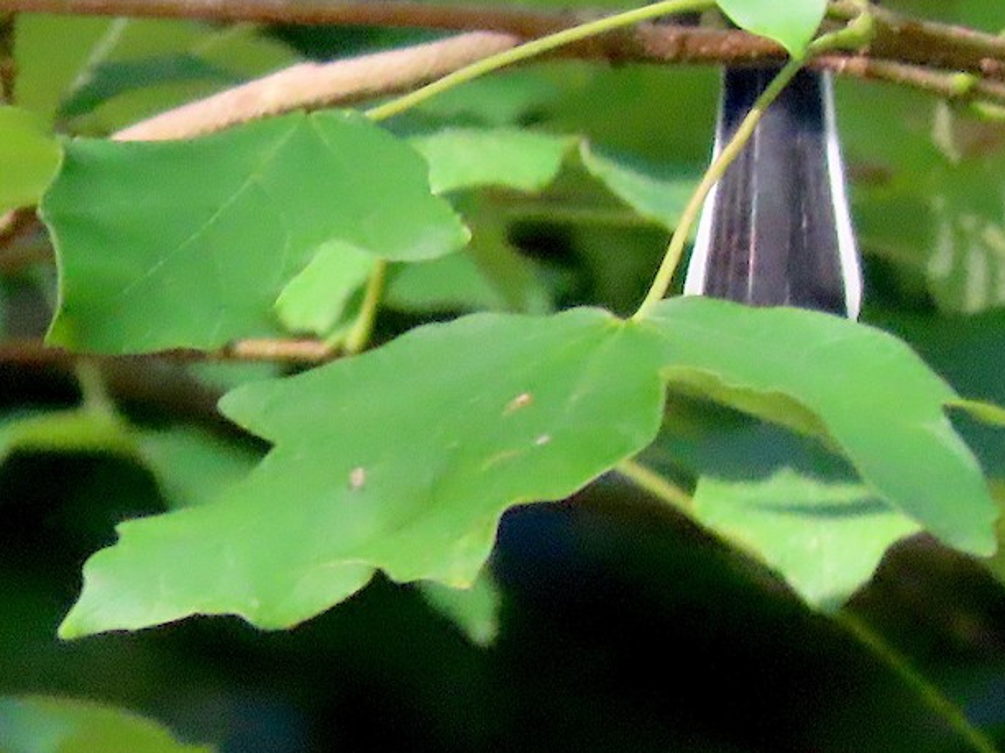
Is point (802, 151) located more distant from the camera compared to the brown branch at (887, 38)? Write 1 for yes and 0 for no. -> 1
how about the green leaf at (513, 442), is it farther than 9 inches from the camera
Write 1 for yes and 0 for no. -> 1
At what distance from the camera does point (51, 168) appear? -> It's about 36.7 centimeters away.
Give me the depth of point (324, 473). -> Around 34.9 centimeters.
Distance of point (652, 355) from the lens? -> Around 34.5 centimeters.
